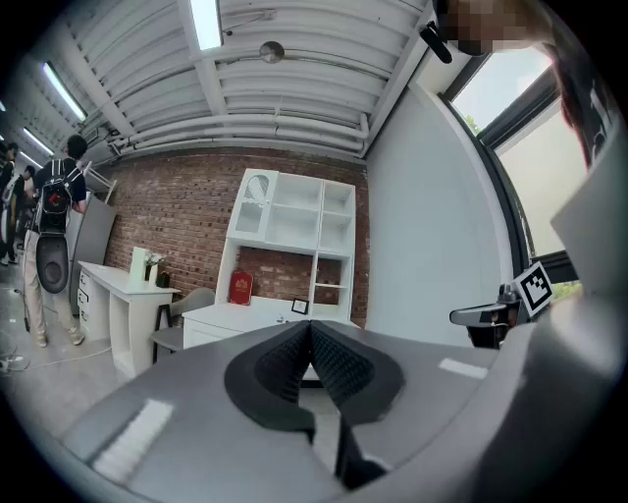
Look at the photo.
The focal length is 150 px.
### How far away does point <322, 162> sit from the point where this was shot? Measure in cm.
174.1 centimeters

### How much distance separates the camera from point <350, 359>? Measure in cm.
6.6 centimeters

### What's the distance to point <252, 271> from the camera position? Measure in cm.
131.9 centimeters

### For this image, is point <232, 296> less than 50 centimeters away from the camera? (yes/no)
No

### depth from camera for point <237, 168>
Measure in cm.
154.0 centimeters

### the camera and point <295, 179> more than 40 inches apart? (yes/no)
Yes

